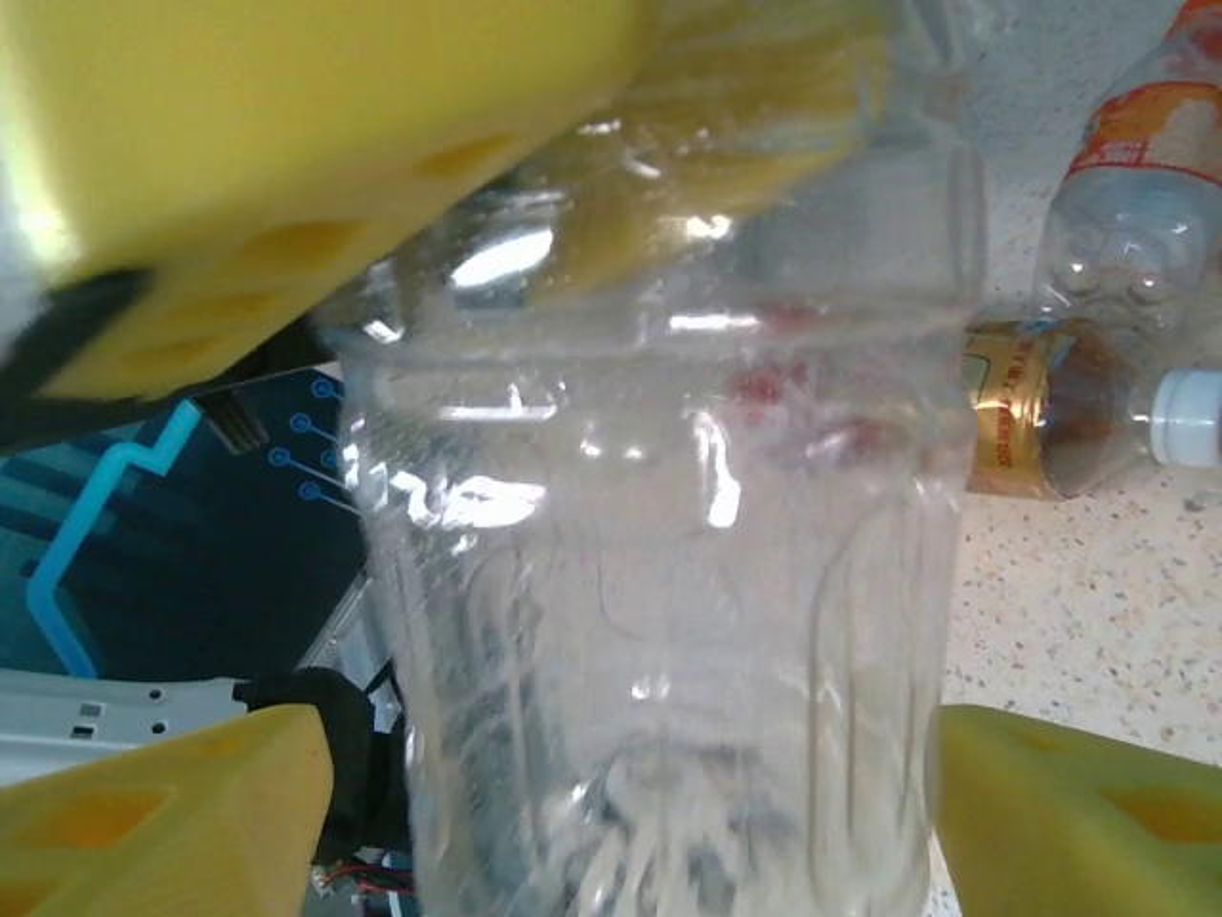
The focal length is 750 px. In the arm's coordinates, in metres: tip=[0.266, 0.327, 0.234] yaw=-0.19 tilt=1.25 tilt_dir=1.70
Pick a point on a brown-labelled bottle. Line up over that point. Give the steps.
Brown-labelled bottle: pixel (1041, 411)
Where the gripper would land: (1138, 914)
Offset right in the image ~ 0.041 m (measured in the arm's xy plane; from this camera angle, the point appears left of the landing spot)
Offset up in the image ~ 0.133 m
Image right, in the arm's axes = (cos(yaw), sin(yaw)) = (cos(-0.19), sin(-0.19)) = (0.982, -0.189)
Image up, in the arm's axes = (-sin(yaw), cos(yaw)) = (0.189, 0.982)
Move = offset right * image right + offset up * image up = 0.041 * (0.982, -0.189) + 0.133 * (0.189, 0.982) = (0.065, 0.123) m
Target = tip + move = (0.266, 0.327) + (0.065, 0.123) = (0.331, 0.450) m
Distance to move = sqrt(0.065**2 + 0.123**2) = 0.139 m
Lined up before the move (within 0.02 m)? 0.139 >= 0.02, so no
